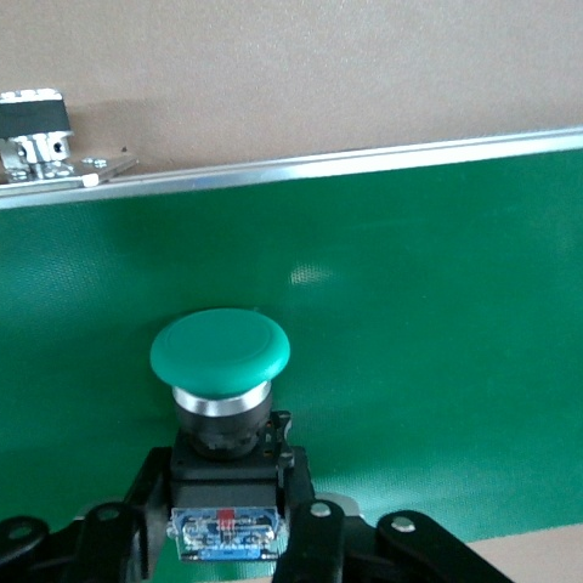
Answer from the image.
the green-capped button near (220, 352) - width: 3.7 cm
